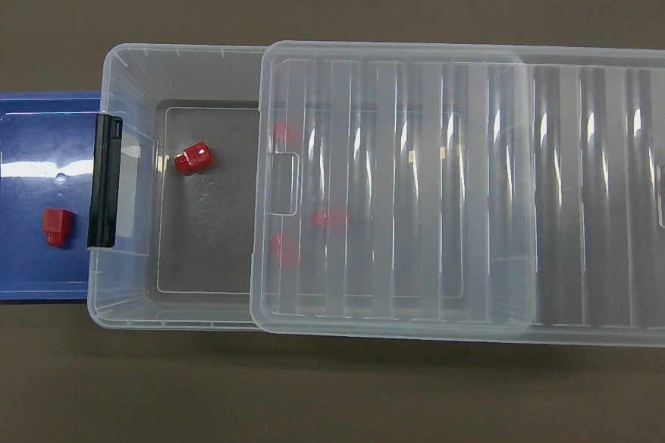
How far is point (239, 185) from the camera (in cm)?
85.8
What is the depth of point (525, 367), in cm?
82.8
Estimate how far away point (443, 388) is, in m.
0.819
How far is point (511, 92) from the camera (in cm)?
70.1
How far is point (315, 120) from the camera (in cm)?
83.3
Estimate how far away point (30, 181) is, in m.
0.850
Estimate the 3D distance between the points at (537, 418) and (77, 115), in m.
0.889
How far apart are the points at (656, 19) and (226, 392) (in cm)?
95.2
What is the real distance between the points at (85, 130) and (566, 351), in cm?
86.4
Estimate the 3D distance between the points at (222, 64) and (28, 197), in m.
0.388
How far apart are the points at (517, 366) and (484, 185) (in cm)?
33.6
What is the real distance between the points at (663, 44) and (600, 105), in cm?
31.9
